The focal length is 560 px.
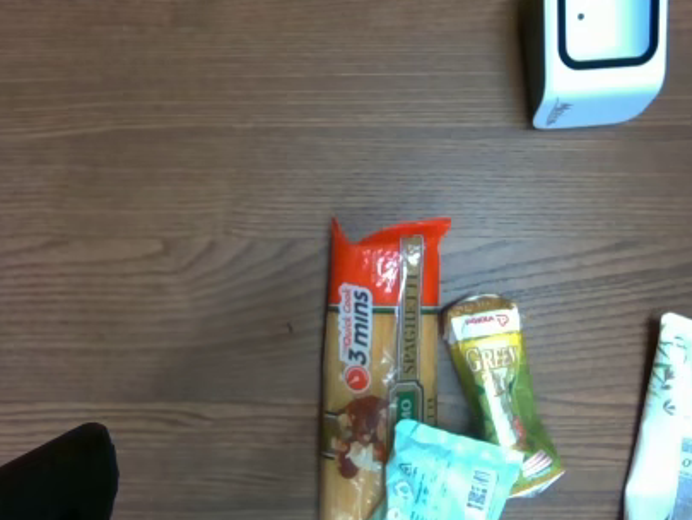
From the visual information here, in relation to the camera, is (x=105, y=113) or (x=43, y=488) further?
(x=105, y=113)

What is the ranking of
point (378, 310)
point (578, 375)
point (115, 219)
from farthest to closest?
point (115, 219) → point (578, 375) → point (378, 310)

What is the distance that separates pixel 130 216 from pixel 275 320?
139 mm

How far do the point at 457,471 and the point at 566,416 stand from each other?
0.390ft

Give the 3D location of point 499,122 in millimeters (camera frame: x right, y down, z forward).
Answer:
(125, -112, 441)

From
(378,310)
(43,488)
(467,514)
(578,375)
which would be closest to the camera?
(43,488)

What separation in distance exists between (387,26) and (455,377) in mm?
288

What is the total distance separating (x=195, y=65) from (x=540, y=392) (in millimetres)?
376

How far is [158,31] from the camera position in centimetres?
46.2

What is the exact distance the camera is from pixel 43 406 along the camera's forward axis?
17.12 inches

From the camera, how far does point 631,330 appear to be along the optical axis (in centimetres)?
41.8

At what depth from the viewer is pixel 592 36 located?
14.64 inches

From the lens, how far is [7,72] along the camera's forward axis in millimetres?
464

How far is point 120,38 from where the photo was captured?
18.22 inches

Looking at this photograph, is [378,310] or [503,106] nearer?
[378,310]

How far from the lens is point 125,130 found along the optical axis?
1.491 feet

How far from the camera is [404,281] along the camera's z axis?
1.280 ft

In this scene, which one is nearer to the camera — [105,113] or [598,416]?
[598,416]

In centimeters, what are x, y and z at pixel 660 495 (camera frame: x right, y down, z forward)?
(23.8, 17.8, 39.7)

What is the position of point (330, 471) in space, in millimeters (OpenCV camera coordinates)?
(-10, 149, 393)

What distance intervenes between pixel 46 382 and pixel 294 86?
29.5 centimetres

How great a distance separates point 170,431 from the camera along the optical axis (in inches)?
16.85

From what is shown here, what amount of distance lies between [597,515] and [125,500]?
35.4cm
